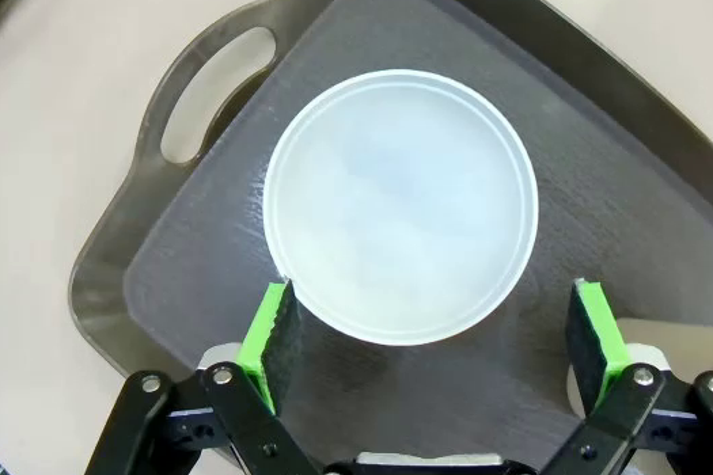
I'm curious how wide the white-grey bowl is. (in cm) Roughly is fine. Answer in JSON. Answer: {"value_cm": 11}
What's the range from the camera to the dark woven mat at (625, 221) in cm? Roughly is fine. Answer in JSON. Answer: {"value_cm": 26}
From this vantage point, how far off is the white-grey bowl in cm? Roughly is fine. Answer in JSON. Answer: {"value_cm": 23}
